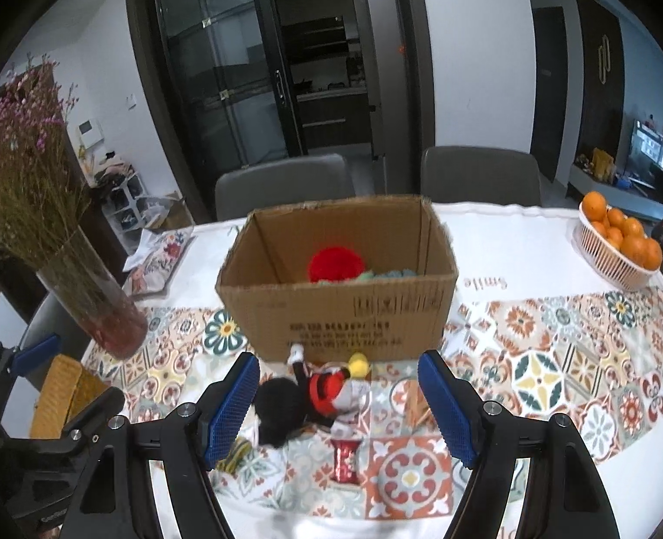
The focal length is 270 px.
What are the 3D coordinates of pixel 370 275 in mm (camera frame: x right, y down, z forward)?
(51, 8, 349)

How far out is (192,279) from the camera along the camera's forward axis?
517 mm

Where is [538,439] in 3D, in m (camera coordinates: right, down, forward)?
(0.066, 0.053, 0.052)

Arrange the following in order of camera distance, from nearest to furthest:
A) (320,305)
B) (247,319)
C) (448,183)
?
(320,305)
(247,319)
(448,183)

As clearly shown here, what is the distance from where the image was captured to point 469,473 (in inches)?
7.72

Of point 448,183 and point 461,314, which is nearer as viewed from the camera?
point 461,314

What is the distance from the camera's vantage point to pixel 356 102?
8.822 ft

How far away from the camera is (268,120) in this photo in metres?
1.323

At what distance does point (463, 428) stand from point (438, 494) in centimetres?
23.1

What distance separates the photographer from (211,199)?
5.637ft

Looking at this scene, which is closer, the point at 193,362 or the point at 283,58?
the point at 193,362

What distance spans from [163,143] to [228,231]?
1.243 metres

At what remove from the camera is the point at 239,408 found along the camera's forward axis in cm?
8.8

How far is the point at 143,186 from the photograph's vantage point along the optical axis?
1491 mm

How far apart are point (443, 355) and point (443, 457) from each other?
134 millimetres

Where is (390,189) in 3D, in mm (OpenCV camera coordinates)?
(388, -535, 1695)

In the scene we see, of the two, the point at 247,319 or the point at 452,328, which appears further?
the point at 452,328

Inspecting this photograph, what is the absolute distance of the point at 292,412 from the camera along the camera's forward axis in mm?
248

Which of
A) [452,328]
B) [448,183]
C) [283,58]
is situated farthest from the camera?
[283,58]

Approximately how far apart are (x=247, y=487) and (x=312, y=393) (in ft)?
0.502

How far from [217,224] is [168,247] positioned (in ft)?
0.544

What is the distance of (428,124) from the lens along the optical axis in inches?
44.93

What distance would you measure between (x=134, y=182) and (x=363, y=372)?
1911 mm
